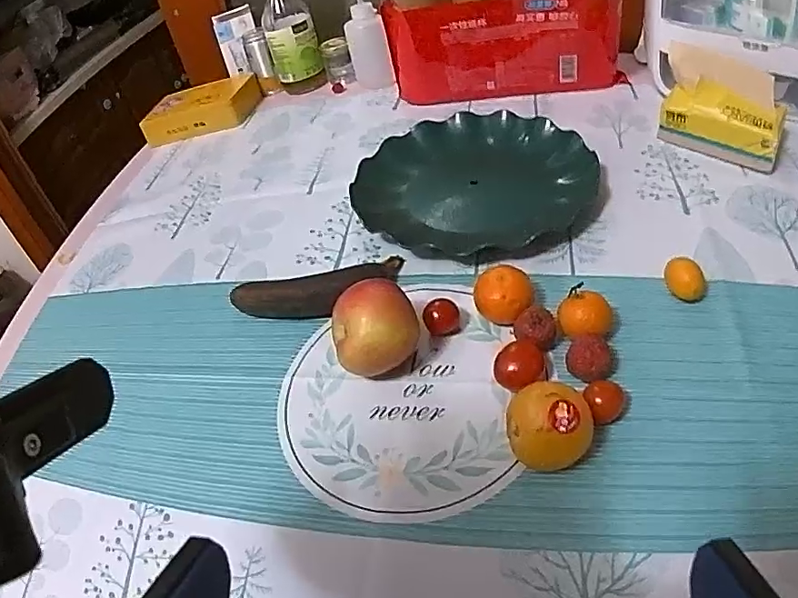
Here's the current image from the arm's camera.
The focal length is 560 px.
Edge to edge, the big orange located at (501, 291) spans 4 centimetres.
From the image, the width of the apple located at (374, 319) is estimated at 6 centimetres.
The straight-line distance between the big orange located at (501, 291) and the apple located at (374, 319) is 10 centimetres.
